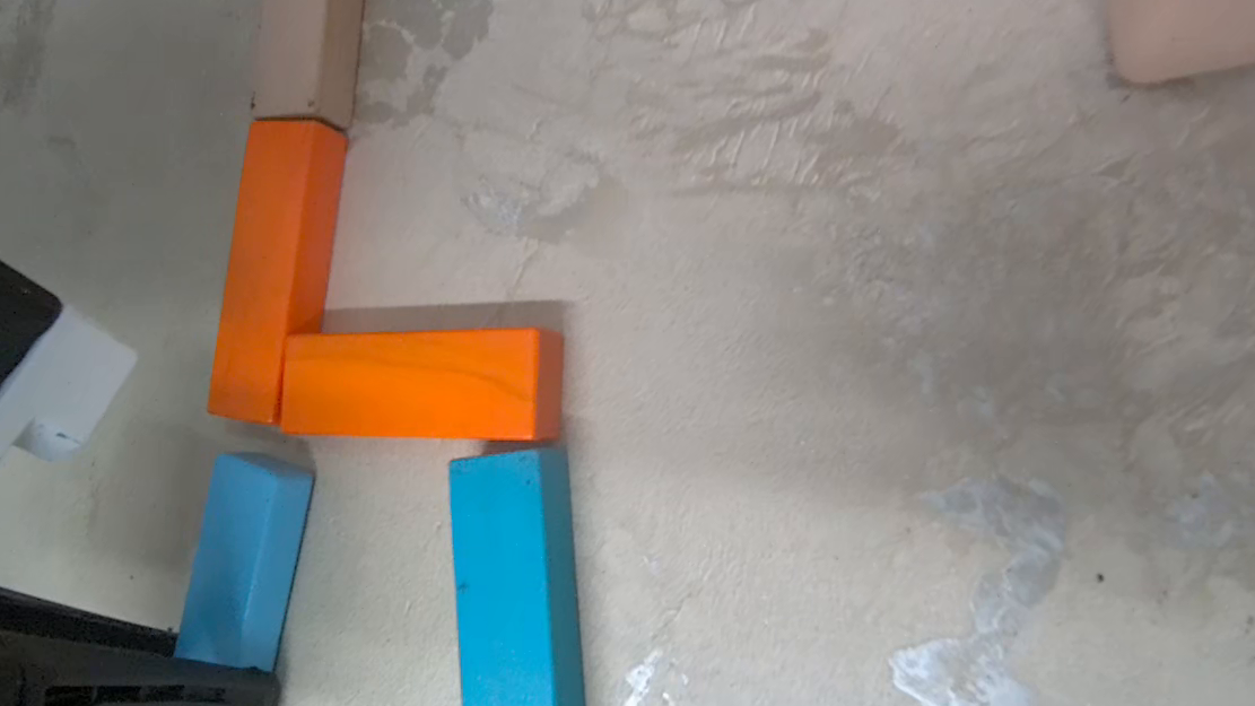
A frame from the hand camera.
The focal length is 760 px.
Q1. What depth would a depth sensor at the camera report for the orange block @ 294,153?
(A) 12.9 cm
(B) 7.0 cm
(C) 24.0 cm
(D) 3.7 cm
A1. (C)

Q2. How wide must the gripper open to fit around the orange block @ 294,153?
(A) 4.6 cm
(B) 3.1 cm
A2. (B)

